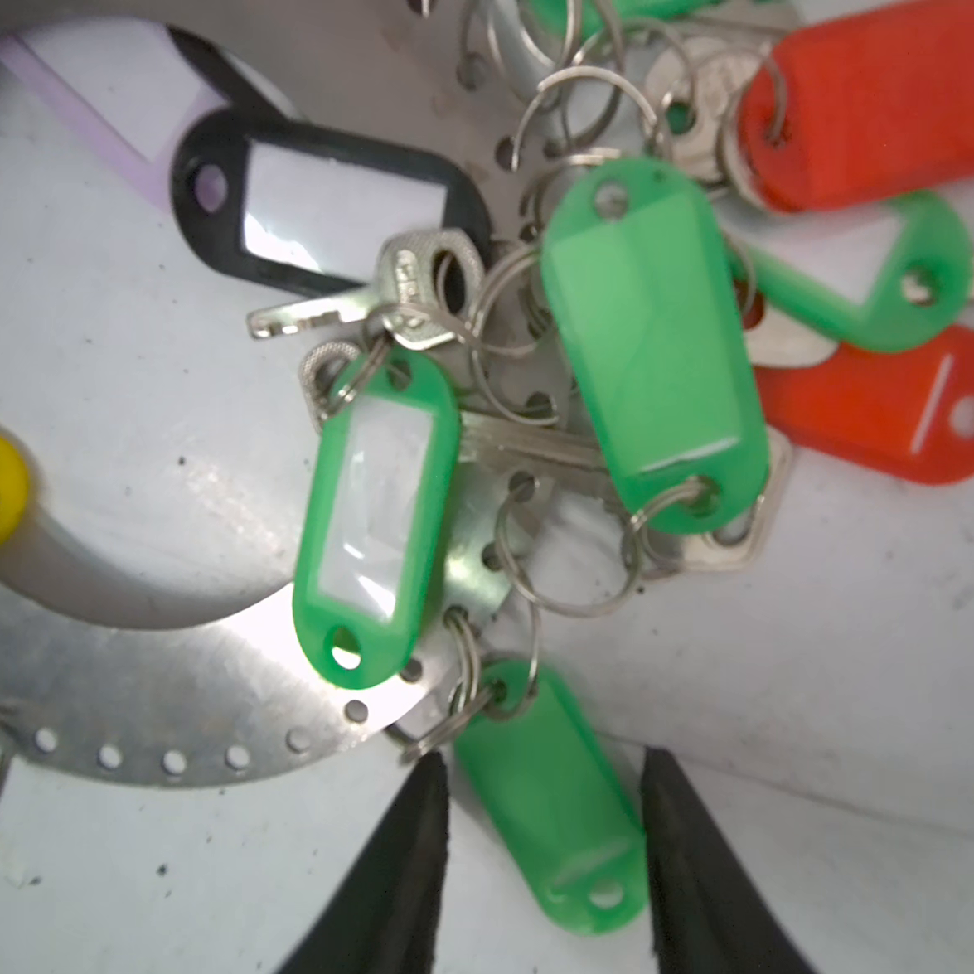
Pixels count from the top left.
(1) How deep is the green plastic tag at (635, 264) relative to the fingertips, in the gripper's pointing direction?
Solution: Approx. 1.3 cm
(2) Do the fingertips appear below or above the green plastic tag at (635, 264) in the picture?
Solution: Below
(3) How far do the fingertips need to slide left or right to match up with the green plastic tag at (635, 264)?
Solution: Right by 1.3 cm
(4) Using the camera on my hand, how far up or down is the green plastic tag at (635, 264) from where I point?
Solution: Up by 7.7 cm
